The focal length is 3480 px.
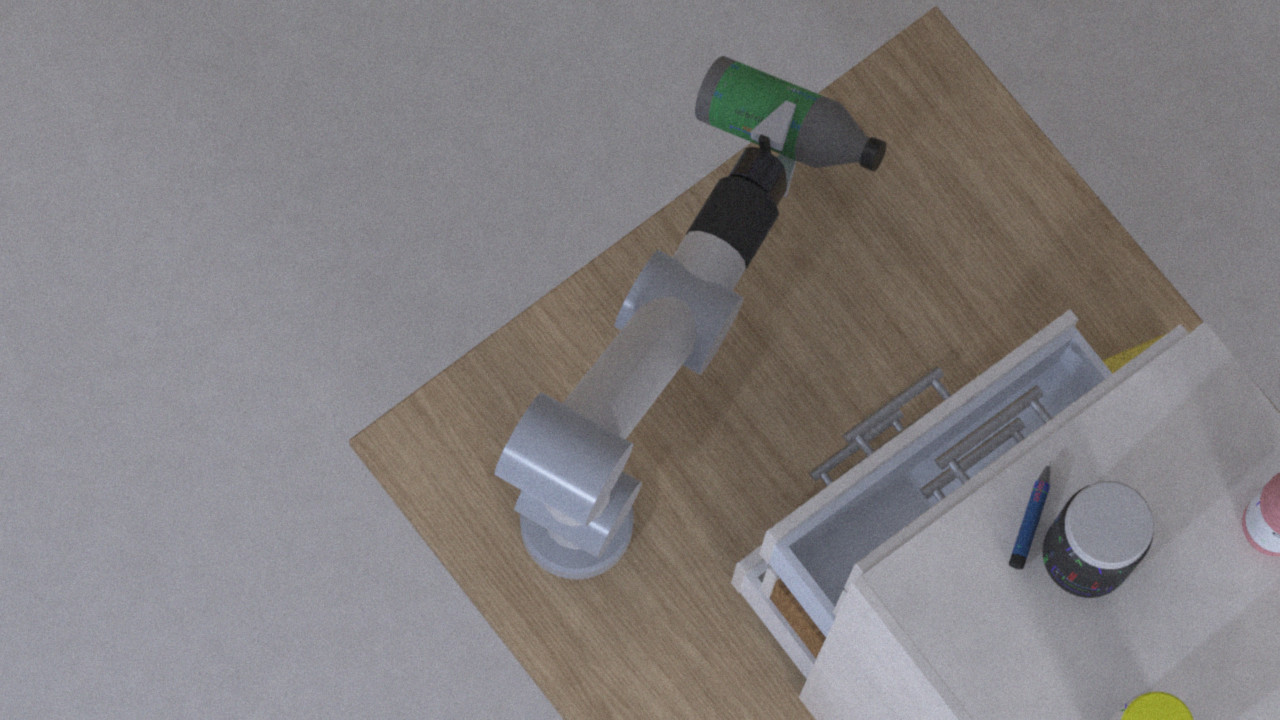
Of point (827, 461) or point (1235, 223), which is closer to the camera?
point (827, 461)

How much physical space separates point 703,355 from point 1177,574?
54.3 centimetres

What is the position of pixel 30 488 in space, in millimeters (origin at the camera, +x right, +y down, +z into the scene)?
(-720, 152, 4105)

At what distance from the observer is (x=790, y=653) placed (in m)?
3.286

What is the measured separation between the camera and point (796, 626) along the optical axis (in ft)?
10.417

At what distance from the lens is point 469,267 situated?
419.2 cm

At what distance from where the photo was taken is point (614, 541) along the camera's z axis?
10.819 feet

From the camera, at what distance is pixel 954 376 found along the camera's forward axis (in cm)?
338.7

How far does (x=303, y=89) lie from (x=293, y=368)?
13.87 inches

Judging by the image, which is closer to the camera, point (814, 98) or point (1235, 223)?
point (814, 98)

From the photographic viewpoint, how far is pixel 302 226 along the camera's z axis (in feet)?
13.776

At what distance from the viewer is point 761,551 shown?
10.128 ft

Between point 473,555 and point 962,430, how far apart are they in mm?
506

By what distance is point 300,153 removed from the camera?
4223mm

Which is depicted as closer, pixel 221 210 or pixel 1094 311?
pixel 1094 311

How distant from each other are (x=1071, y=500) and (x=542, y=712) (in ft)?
4.831

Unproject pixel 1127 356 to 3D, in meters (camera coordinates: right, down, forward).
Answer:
(0.471, -0.003, 3.361)
